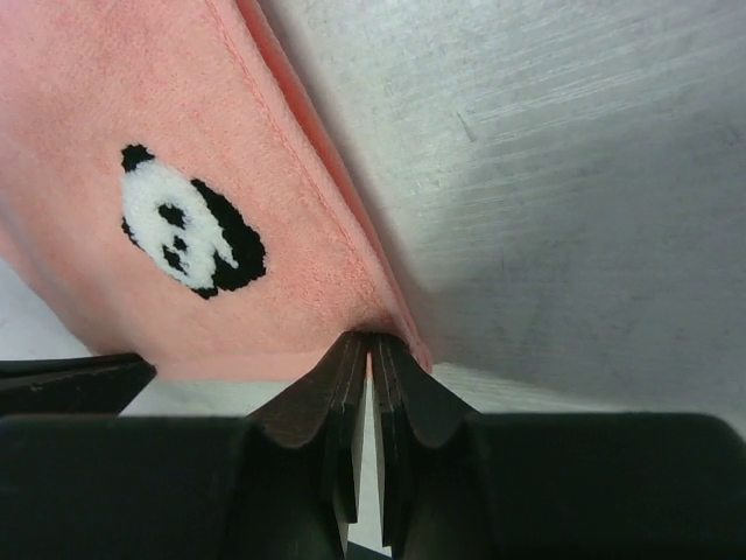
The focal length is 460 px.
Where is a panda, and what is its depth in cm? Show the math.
Pixel: (195, 236)
Edges: (120, 182), (256, 278)
Size in pixels = sqrt((256 - 120)^2 + (278 - 182)^2) = 166 px
Real size: about 6.0 cm
Distance = focal length * real size / size in pixels = 460 * 6.0 / 166 = 16.6 cm
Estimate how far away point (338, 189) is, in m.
0.117
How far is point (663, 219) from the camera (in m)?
0.090
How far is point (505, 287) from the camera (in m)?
0.118
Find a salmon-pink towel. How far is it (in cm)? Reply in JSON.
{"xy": [182, 215], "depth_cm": 15.4}
